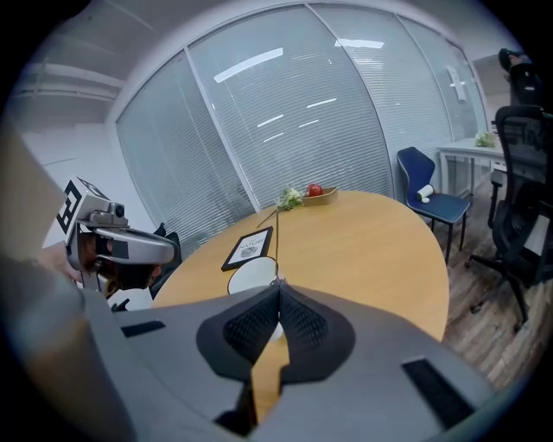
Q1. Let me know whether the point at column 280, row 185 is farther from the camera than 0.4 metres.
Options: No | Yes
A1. Yes

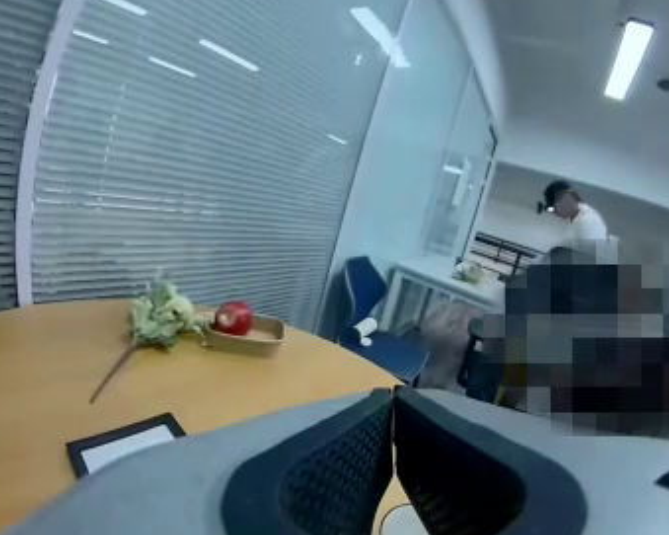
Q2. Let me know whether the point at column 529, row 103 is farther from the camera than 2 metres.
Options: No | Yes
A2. Yes

